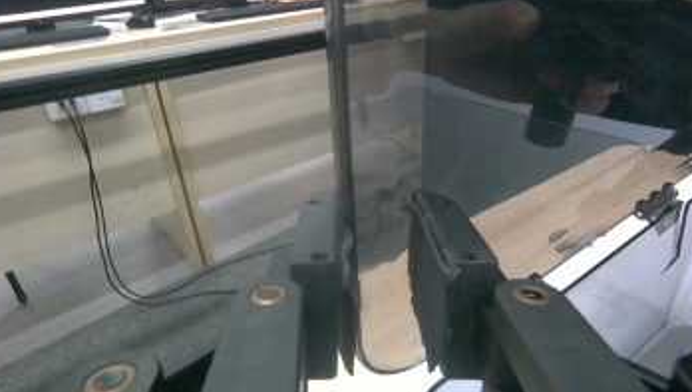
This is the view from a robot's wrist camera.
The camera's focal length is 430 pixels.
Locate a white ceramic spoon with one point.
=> can't see any white ceramic spoon
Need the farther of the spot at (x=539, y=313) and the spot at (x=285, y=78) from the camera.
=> the spot at (x=285, y=78)
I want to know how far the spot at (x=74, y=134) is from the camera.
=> 1037 mm
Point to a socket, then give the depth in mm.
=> (x=94, y=108), 1042 mm
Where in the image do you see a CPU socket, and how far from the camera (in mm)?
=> CPU socket not found
